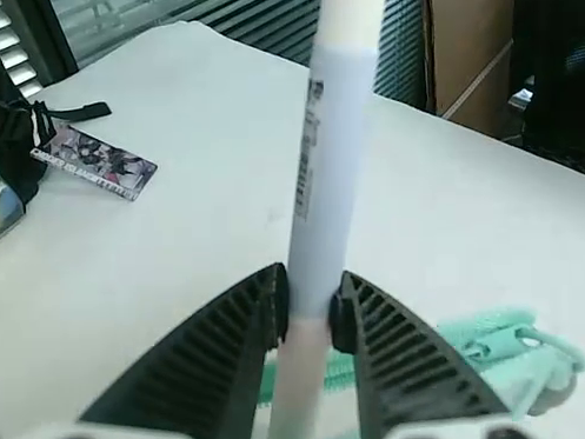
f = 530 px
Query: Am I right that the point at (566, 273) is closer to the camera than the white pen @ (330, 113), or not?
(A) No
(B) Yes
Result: A
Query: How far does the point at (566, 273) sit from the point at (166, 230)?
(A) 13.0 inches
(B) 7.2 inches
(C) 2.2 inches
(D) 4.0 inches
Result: A
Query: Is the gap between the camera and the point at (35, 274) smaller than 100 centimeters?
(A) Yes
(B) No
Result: A
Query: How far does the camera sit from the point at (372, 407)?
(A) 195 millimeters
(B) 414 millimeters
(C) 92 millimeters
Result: C
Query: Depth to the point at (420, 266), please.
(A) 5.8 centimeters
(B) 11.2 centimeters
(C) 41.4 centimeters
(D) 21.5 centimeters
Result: C
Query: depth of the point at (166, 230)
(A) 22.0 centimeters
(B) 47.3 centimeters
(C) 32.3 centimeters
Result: B
